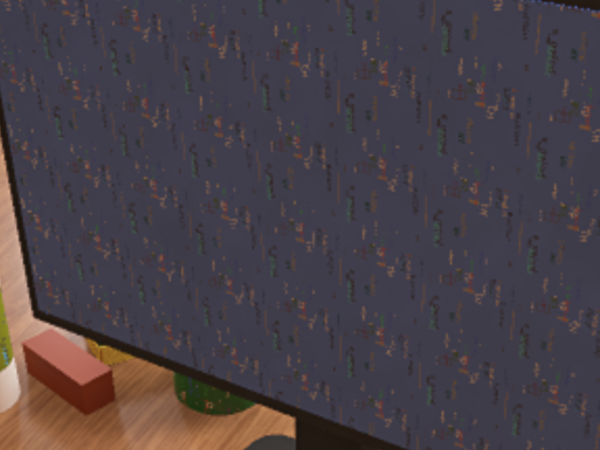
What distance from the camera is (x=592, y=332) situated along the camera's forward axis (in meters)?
0.666

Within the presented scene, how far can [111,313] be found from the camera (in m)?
0.897

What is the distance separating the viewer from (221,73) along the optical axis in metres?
0.735

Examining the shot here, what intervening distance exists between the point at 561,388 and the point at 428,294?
0.096m

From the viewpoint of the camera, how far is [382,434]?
0.794 metres

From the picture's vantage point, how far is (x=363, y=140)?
69.7 centimetres

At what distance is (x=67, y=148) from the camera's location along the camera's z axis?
843 mm

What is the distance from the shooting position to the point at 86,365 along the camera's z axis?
103.6cm

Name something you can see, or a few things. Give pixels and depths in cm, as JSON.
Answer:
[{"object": "block", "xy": [69, 371], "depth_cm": 102.8}, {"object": "monitor", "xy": [396, 236], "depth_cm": 71.4}]

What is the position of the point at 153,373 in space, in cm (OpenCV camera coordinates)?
(-13.3, 13.5, 107.9)

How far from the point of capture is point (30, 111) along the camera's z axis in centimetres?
84.8

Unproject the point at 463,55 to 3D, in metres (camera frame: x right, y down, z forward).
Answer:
(0.086, -0.089, 0.637)
